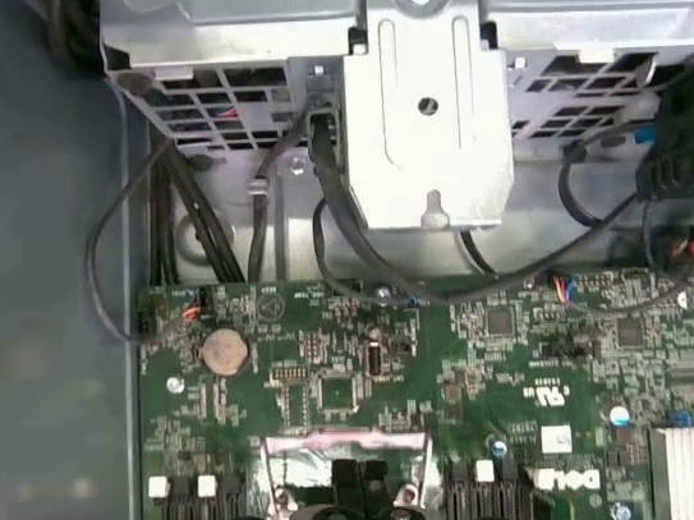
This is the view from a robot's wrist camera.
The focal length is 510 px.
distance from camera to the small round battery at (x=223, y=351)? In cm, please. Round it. 22
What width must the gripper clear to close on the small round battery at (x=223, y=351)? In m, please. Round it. 0.02
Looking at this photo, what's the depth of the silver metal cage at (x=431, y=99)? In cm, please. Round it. 15
